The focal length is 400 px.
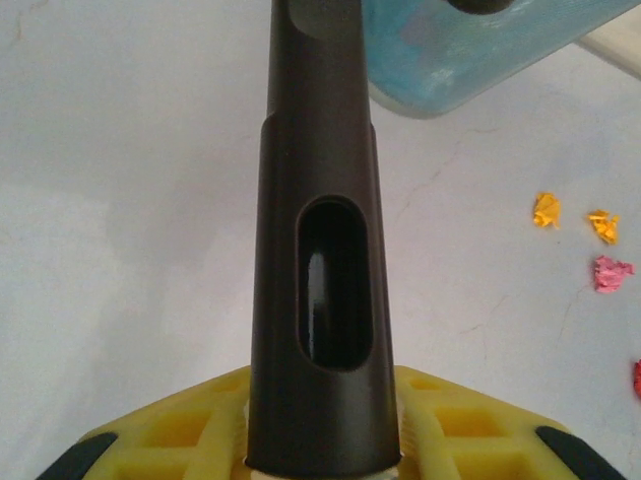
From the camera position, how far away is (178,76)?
0.35 meters

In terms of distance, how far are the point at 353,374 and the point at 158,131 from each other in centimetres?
32.5

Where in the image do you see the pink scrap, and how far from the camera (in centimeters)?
(610, 272), 53.3 centimeters

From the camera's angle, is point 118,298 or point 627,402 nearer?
point 118,298

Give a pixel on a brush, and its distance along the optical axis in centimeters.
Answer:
(319,250), 8.1 centimeters

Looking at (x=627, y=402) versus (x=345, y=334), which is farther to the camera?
(x=627, y=402)

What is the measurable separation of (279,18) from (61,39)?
0.33m

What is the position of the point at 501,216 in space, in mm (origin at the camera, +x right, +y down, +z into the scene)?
(223, -29, 492)

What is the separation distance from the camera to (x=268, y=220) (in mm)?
72

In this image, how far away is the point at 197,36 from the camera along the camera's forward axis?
0.37 metres

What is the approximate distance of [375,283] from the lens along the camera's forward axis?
0.229 ft

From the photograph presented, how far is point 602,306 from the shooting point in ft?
1.78

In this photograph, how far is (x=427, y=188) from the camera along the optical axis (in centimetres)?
44.9

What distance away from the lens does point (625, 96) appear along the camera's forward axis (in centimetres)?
68.6

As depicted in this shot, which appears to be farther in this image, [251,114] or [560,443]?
[251,114]

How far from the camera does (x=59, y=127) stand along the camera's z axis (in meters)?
0.30

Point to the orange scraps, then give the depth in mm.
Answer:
(546, 210), 515 mm

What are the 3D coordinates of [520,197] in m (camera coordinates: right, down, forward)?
(0.259, -0.055, 0.515)

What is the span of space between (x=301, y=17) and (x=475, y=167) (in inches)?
17.88

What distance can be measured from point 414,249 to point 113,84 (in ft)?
1.05
